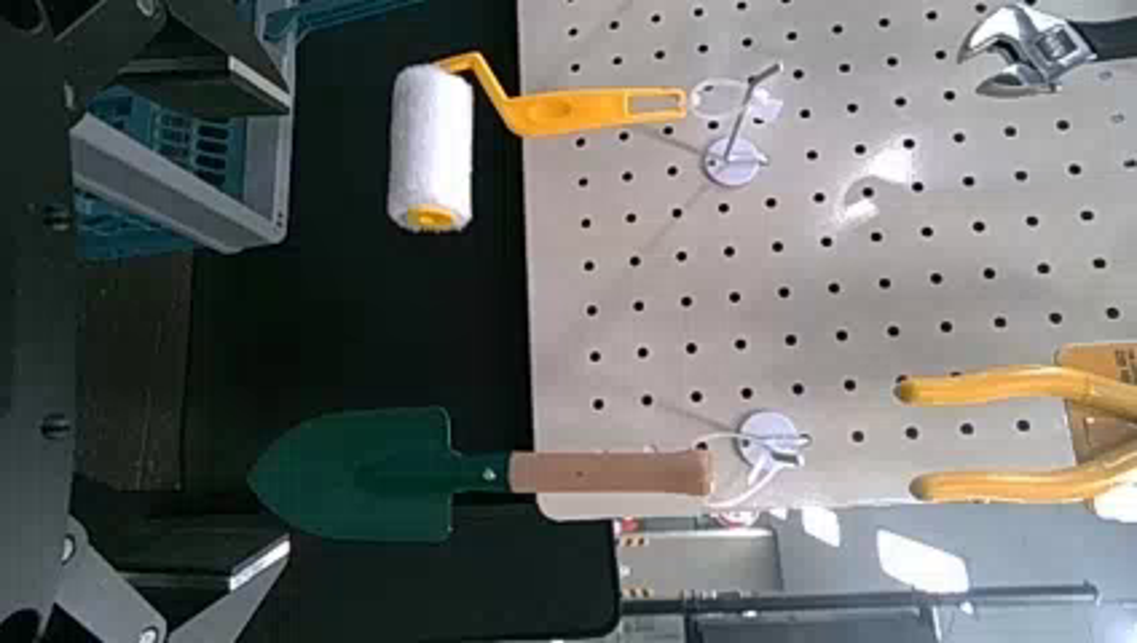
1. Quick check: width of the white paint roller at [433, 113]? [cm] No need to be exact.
4cm
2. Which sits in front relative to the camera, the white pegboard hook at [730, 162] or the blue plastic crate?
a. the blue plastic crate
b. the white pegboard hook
a
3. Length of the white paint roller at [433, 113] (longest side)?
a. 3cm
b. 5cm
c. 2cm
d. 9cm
d
